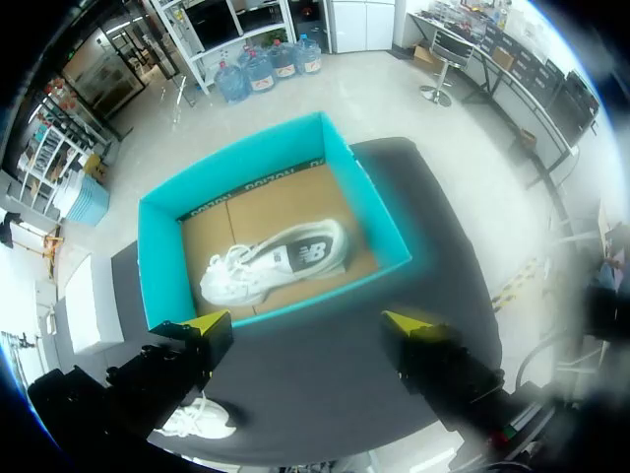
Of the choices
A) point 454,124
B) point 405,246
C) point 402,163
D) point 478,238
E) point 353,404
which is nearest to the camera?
point 405,246

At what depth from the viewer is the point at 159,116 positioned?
195.2 centimetres

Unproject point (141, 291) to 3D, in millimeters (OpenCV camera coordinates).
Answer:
(-471, 147, 430)

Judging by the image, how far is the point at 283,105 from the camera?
5.227ft

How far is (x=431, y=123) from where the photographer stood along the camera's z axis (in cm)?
138.2

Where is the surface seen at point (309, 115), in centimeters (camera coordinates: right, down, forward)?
(0.1, -21.2, 31.4)

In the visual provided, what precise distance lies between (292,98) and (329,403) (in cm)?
209.7

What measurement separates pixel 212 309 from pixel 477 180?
1.829m

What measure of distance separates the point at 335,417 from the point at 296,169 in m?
0.540

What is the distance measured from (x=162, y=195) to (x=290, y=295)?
1.084 feet

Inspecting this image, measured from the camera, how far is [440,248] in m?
0.373

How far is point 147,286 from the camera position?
0.895 ft

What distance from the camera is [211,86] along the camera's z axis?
1.907 metres

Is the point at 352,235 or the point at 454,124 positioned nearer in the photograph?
the point at 352,235

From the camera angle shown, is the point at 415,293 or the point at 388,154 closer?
the point at 415,293

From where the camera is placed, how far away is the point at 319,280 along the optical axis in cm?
38.3

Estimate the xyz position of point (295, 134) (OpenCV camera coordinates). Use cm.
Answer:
(-2.4, -19.0, 34.5)

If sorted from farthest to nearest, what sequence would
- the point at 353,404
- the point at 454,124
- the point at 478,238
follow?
1. the point at 454,124
2. the point at 478,238
3. the point at 353,404

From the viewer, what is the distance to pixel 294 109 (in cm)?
156.0

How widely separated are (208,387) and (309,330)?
289 millimetres

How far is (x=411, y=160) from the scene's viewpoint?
1.431ft

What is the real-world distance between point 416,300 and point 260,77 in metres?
2.145

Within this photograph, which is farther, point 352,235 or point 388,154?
point 388,154
